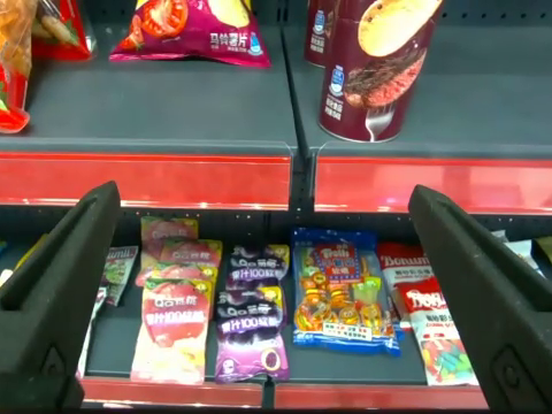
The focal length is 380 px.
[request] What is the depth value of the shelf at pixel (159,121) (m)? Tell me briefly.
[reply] About 0.297 metres from the camera.
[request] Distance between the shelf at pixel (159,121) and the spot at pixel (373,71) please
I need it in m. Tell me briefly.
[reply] About 0.163 metres.
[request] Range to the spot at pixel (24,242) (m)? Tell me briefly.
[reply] 0.727 metres from the camera.
